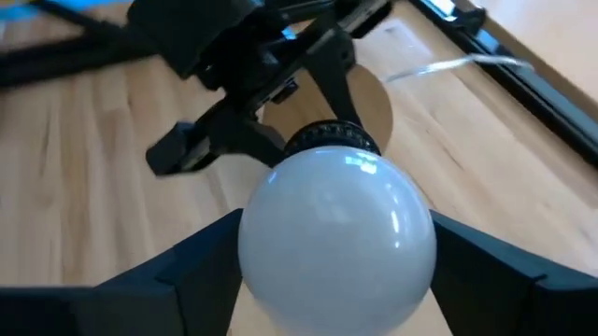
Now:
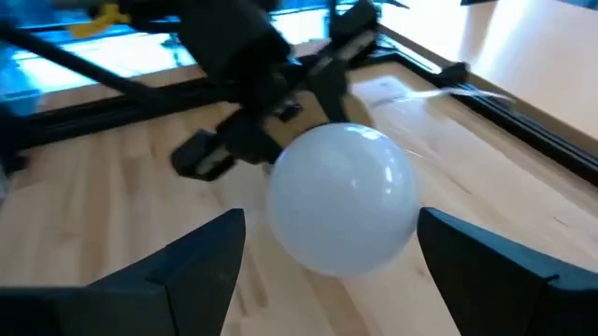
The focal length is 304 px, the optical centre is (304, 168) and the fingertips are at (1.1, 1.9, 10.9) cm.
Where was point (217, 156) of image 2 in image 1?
[200, 149]
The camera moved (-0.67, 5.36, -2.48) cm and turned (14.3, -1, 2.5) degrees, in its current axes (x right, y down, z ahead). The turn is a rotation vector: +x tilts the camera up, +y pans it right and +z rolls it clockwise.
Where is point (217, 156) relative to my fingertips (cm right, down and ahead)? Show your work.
Match in image 1: (200, 149)
Lens distortion: small
Corrected for the turn = (200, 149) rotated by (-14.3, 1, -2.5) degrees = (205, 230)
Disparity in y = 230 - 156 = 74 px
Pixels from centre = 230 - 168 = 62 px
Depth = (focal length * move down - pixels from centre * move ahead) / disparity = (304 * 5.36 - 62 * (-2.48)) / 74 = (1629.44 - (-153.76)) / 74 = 1783.2 / 74 = 24.1 cm
Right of the camera = (x - centre x) * depth / focal length = (217 - 304) * 24.1 / 304 = -6.9 cm
Down from the camera = (y - centre y) * depth / focal length = (156 - 168) * 24.1 / 304 = -1.0 cm
From the fingertips = (right, down, depth) - fingertips = (-6.9, -1.0, 24.1) - (1.1, 1.9, 10.9) = (-8.0, -2.9, 13.2) cm
Between the fingers? no
